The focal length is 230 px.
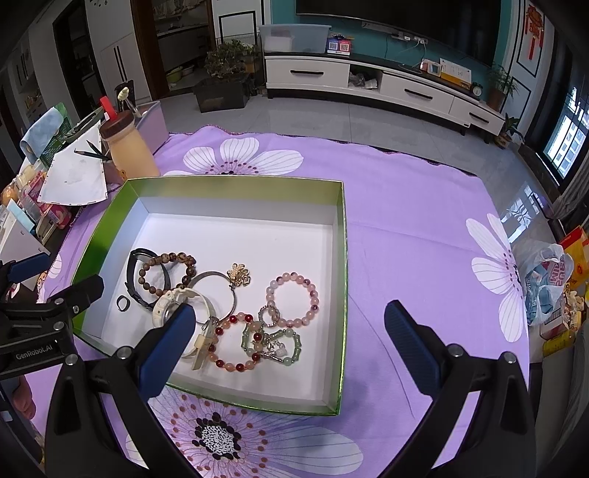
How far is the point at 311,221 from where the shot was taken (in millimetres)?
274

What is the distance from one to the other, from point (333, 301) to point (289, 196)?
0.392 ft

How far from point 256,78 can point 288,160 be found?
1653mm

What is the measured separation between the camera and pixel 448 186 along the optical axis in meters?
0.329

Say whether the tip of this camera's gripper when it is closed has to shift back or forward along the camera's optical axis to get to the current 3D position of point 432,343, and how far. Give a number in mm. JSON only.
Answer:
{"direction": "back", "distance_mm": 61}

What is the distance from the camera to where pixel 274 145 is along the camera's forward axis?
1.261 feet

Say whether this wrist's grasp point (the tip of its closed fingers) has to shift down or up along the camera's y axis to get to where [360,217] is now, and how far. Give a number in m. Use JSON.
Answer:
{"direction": "up", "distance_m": 0.066}

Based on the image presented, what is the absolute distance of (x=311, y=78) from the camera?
4.345 feet

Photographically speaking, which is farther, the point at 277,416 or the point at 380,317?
the point at 380,317

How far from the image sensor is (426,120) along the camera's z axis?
1.395 m

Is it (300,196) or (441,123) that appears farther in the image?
(441,123)

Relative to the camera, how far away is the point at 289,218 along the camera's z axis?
274 millimetres

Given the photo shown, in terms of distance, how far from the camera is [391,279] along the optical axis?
0.780ft

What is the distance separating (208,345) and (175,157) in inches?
13.98

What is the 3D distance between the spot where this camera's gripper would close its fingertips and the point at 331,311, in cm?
8.8

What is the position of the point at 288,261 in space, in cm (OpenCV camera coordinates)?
(-0.3, 2.4, 25.2)

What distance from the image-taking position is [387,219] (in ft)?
0.940

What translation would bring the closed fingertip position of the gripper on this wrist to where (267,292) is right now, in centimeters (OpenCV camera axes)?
(-2.5, 1.8, 10.1)

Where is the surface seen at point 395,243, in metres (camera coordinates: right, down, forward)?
(0.131, 0.005, 0.265)

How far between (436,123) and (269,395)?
2.035m

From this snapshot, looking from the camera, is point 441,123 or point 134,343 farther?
point 441,123

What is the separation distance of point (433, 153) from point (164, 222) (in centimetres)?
150.9

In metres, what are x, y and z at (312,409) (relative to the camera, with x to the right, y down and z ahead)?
(0.015, 0.116, 0.123)

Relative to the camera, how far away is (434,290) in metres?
0.227

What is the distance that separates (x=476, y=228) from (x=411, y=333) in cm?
32.6

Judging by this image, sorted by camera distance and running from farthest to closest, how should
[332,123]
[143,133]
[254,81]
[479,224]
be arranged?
[254,81], [332,123], [143,133], [479,224]

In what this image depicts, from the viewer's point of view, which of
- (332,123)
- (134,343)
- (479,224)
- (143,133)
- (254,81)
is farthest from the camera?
(254,81)
